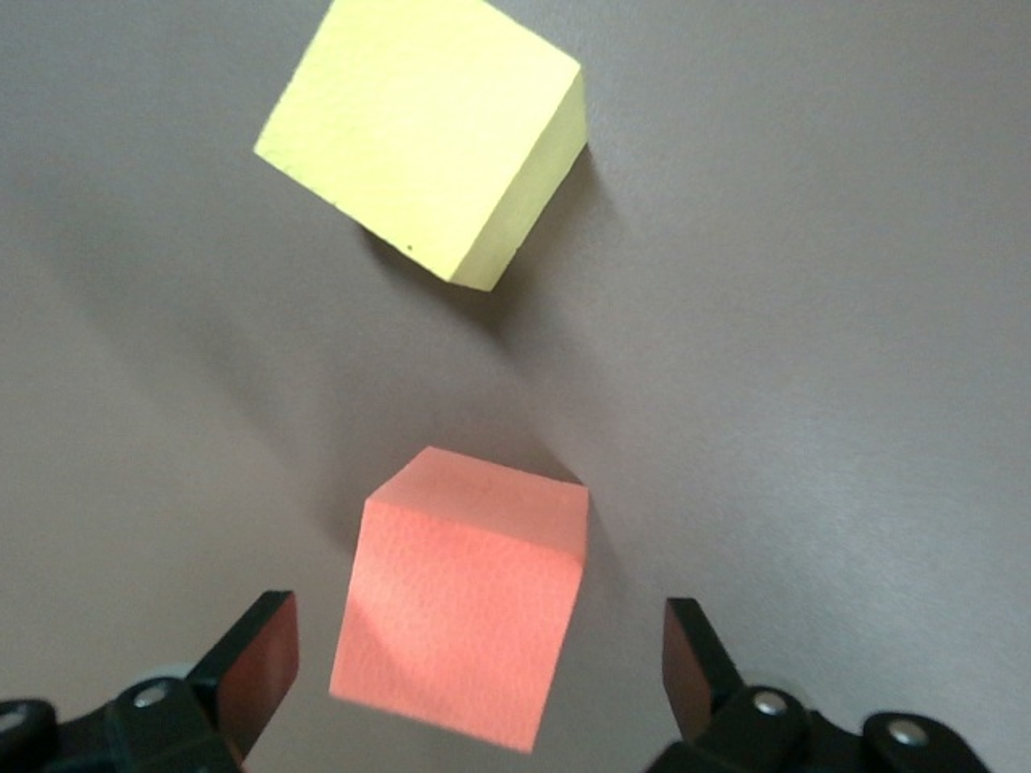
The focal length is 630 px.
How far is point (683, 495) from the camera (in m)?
0.22
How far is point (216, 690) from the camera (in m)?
0.11
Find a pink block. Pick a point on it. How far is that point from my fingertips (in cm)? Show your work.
Where the fingertips would meet: pixel (481, 629), depth ≈ 16.4 cm
Pink block: pixel (467, 572), depth ≈ 16.7 cm
Forward = object depth - fingertip depth = 16.7 - 16.4 = 0.3 cm
Right of the fingertips ≈ -0.4 cm
Down from the fingertips ≈ -1.4 cm
Total distance = √(forward² + right² + down²) = √(0.3² + (-0.4)² + (-1.4)²) = 1.5 cm
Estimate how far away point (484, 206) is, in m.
0.15
